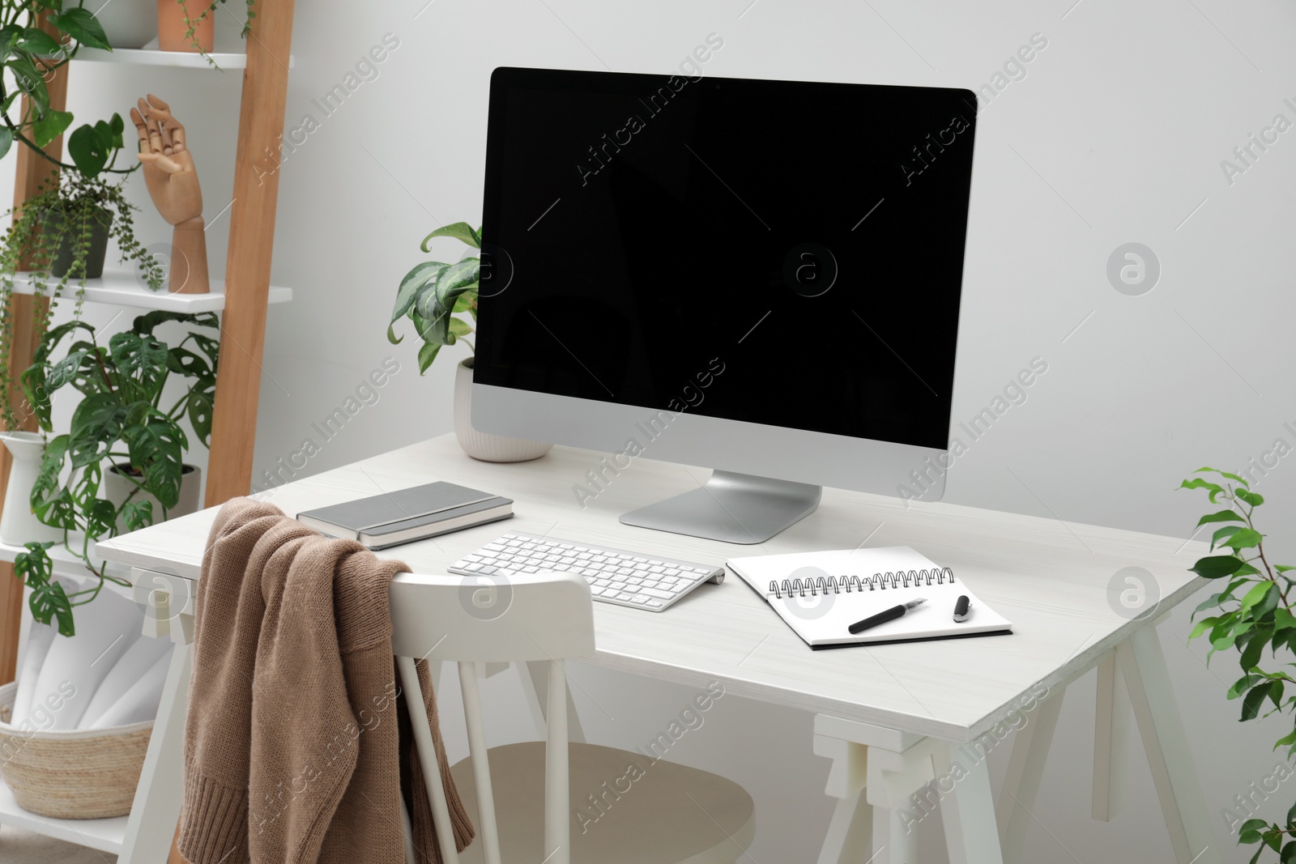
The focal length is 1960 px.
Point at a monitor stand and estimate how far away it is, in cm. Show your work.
Position in the image: (730, 508)
Endpoints: (621, 518), (818, 500)
Size in the image = √((818 − 621)² + (518 − 500)²) = 198 px
Actual size ≈ 24.5 cm
Distance from the camera = focal length × actual size / size in the image = 1960 × 24.5 / 198 = 242.5 cm
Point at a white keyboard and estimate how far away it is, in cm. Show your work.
Position in the image: (595, 568)
Endpoints: (450, 565), (719, 580)
Size in the image = √((719 − 450)² + (580 − 565)²) = 269 px
Actual size ≈ 30.2 cm
Distance from the camera = focal length × actual size / size in the image = 1960 × 30.2 / 269 = 220.0 cm
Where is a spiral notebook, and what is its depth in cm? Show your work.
Position in the image: (865, 593)
Endpoints: (725, 563), (1010, 624)
Size in the image = √((1010 − 725)² + (624 − 563)²) = 291 px
Actual size ≈ 31.9 cm
Distance from the camera = focal length × actual size / size in the image = 1960 × 31.9 / 291 = 214.9 cm
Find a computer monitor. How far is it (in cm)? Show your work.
Position in the image: (725, 285)
Endpoints: (483, 235), (954, 332)
Size in the image = √((954 − 483)² + (332 − 235)²) = 481 px
Actual size ≈ 57.2 cm
Distance from the camera = focal length × actual size / size in the image = 1960 × 57.2 / 481 = 233.1 cm
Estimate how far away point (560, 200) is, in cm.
242.2
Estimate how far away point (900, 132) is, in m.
2.219
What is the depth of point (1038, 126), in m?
2.586
